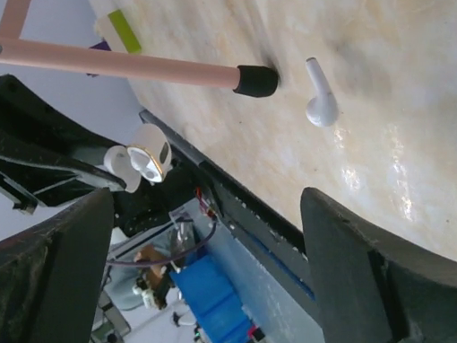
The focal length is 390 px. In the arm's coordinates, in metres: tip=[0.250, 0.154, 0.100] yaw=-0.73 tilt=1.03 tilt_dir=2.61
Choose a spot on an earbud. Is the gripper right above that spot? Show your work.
Earbud: at (322, 106)
Where the gripper would land: (378, 97)
Error right in the image ≈ -0.018 m
Error up in the image ≈ -0.022 m
Image right, in the arm's axes = (cos(yaw), sin(yaw)) = (cos(-0.73), sin(-0.73)) = (0.745, -0.667)
Image up, in the arm's axes = (-sin(yaw), cos(yaw)) = (0.667, 0.745)
Move = error right × image right + error up × image up = -0.018 × (0.745, -0.667) + (-0.022) × (0.667, 0.745) = (-0.028, -0.004) m
Goal = tip + move = (0.250, 0.154) + (-0.028, -0.004) = (0.222, 0.150) m
Distance to move = √((-0.028)² + (-0.004)²) = 0.028 m
Lined up (within 0.02 m)? 0.028 ≥ 0.02, so no
